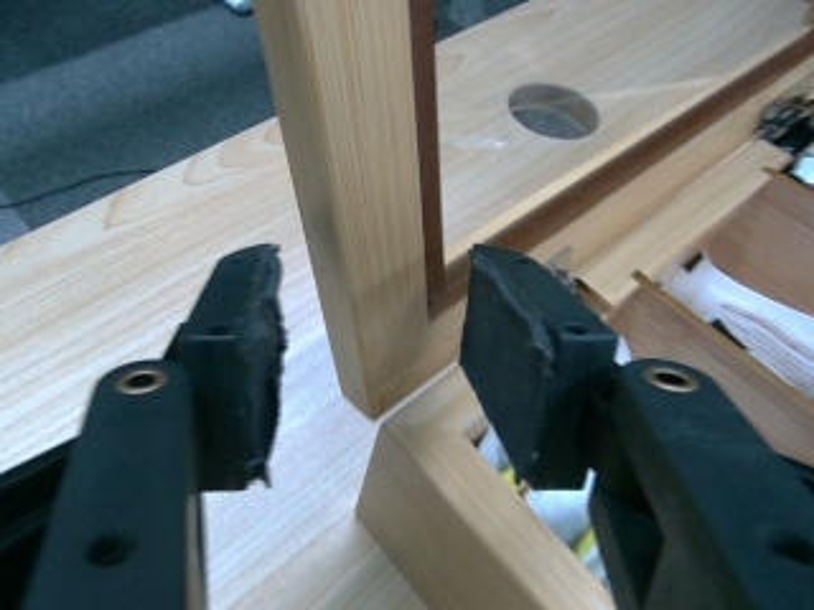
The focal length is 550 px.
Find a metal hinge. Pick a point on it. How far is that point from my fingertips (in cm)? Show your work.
Where the fingertips would meet: pixel (385, 315), depth ≈ 11.2 cm
Metal hinge: pixel (794, 125), depth ≈ 18.3 cm
Forward = object depth − fingertip depth = 18.3 − 11.2 = 7.1 cm
Right of the fingertips ≈ 14.4 cm
Down from the fingertips ≈ -6.2 cm
Total distance = √(forward² + right² + down²) = √(7.1² + 14.4² + (-6.2)²) = 17.2 cm
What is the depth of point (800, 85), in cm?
18.3
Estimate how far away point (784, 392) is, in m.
0.125
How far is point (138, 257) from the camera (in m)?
0.232
